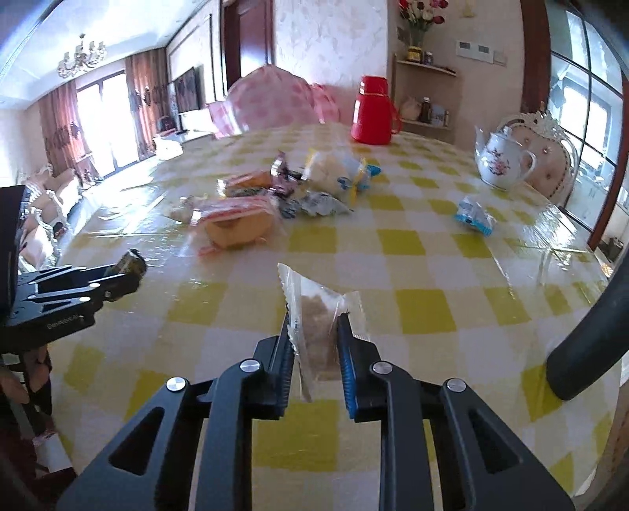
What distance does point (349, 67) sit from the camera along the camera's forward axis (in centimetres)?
108.8

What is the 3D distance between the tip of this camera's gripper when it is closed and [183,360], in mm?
130

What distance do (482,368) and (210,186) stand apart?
0.520 m

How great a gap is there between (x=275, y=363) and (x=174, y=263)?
24.8 centimetres

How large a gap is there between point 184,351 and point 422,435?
0.645 feet

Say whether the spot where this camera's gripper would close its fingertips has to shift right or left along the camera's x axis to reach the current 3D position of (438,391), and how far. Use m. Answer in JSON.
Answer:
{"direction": "right", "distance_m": 0.041}

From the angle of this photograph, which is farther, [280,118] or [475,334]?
[280,118]

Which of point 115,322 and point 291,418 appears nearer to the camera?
point 291,418

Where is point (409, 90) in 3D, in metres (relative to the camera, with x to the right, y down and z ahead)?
(0.543, -0.995, 1.072)

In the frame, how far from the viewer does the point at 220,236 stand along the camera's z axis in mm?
274

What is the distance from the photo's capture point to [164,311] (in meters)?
0.209

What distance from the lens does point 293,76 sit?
116.6 cm

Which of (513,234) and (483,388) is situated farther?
(513,234)

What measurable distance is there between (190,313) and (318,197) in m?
0.223

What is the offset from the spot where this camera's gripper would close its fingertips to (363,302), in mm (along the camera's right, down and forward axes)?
(43, 2, 94)

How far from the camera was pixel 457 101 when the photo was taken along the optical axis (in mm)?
1026

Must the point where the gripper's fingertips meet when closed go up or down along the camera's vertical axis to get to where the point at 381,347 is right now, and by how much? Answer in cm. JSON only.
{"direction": "down", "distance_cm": 3.4}

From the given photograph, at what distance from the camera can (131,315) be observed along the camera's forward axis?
200 millimetres

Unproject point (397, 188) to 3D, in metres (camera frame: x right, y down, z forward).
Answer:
(0.155, -0.140, 0.431)

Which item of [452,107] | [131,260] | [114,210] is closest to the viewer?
[131,260]

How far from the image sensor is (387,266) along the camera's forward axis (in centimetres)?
26.1

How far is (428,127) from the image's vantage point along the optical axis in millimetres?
1155

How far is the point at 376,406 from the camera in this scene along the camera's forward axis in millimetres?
63

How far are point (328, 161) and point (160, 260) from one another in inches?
11.38

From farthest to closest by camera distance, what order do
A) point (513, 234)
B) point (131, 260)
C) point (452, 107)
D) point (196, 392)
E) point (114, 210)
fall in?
1. point (452, 107)
2. point (114, 210)
3. point (513, 234)
4. point (131, 260)
5. point (196, 392)

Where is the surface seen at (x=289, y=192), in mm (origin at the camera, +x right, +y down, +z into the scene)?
(-39, -102, 349)

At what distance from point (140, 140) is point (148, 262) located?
5.275 m
